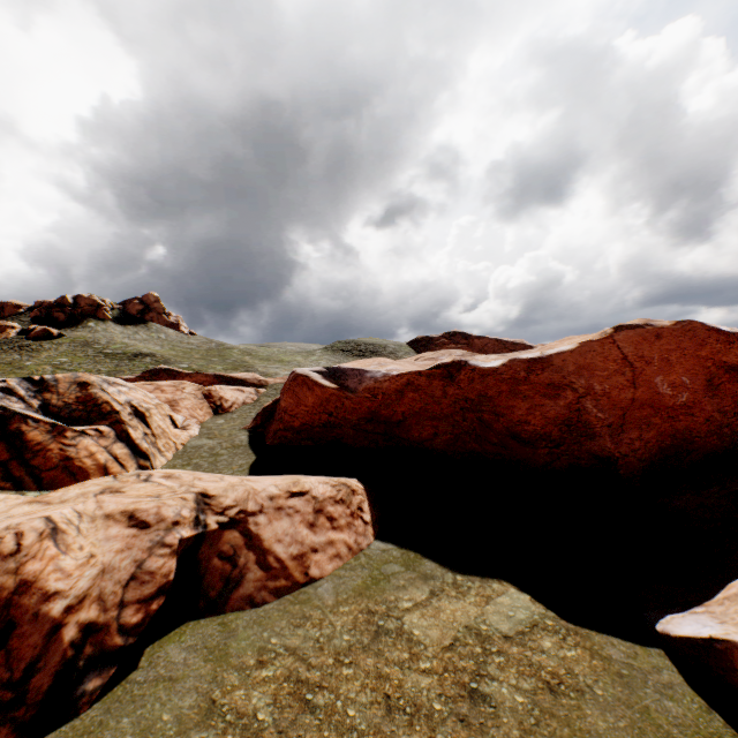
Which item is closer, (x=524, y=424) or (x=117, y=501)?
(x=117, y=501)

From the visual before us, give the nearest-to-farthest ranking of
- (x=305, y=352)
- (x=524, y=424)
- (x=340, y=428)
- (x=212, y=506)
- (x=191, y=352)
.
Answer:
(x=212, y=506)
(x=524, y=424)
(x=340, y=428)
(x=191, y=352)
(x=305, y=352)

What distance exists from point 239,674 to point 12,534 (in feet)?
22.9

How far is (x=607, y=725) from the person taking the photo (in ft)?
28.9

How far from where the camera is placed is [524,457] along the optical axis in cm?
2216

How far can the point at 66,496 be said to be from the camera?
44.6ft

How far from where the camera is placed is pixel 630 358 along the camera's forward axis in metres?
19.5

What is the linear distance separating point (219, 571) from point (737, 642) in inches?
575

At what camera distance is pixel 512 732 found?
28.3ft

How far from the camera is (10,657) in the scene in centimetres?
837

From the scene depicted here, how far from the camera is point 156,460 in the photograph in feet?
74.6

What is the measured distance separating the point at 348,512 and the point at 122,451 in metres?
13.8

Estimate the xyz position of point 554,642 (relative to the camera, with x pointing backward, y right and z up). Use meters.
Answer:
(-10.98, 5.51, -8.15)

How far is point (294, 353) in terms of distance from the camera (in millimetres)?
69250

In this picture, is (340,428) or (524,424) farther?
(340,428)

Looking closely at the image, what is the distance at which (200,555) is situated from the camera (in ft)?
40.9

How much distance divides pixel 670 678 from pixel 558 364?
41.6 ft

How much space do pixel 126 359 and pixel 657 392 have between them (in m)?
57.7

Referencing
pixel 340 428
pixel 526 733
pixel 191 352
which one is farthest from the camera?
pixel 191 352

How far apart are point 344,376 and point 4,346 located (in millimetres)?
54321

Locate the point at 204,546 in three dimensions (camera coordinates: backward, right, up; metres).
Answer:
(-12.65, -5.63, -6.07)

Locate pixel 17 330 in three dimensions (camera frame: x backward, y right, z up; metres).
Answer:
(-55.06, -52.40, 5.76)

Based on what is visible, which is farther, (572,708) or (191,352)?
(191,352)
